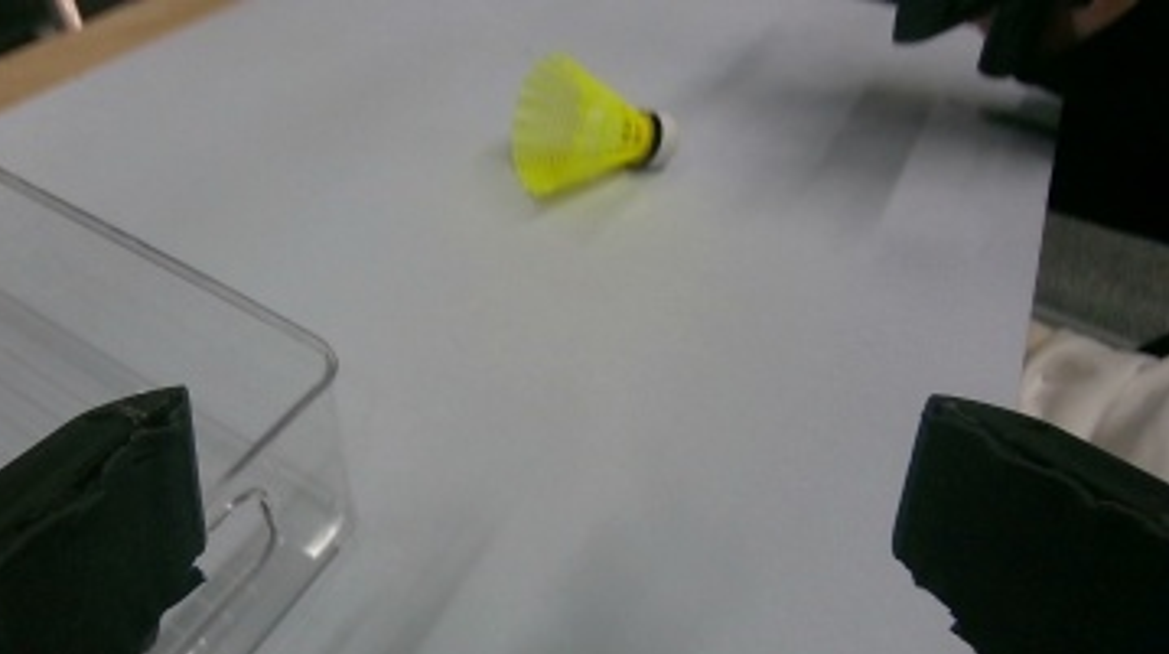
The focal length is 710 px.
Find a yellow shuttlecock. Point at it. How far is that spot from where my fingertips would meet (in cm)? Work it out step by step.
Where the fingertips would meet: at (542, 437), depth ≈ 11.4 cm
Yellow shuttlecock: at (584, 138), depth ≈ 33.0 cm
Ahead = object depth − fingertip depth = 33.0 − 11.4 = 21.6 cm
Right of the fingertips ≈ 3.8 cm
Down from the fingertips ≈ -12.6 cm
Distance = √(ahead² + right² + down²) = √(21.6² + 3.8² + (-12.6)²) = 25.3 cm
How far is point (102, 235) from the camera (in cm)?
20.1
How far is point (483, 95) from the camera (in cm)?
40.1
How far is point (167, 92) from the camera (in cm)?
38.4
